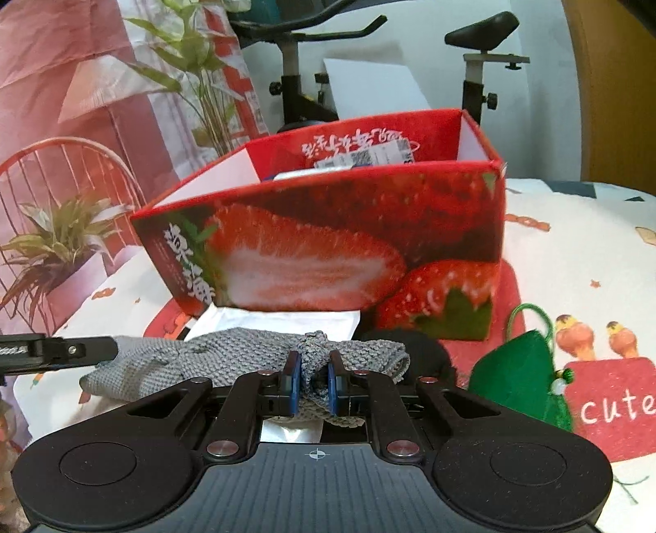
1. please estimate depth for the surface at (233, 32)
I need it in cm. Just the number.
68.1
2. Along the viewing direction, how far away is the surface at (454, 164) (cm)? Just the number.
13.2
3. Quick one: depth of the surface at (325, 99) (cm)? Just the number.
87.2
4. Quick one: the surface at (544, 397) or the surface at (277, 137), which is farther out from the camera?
surface at (277, 137)
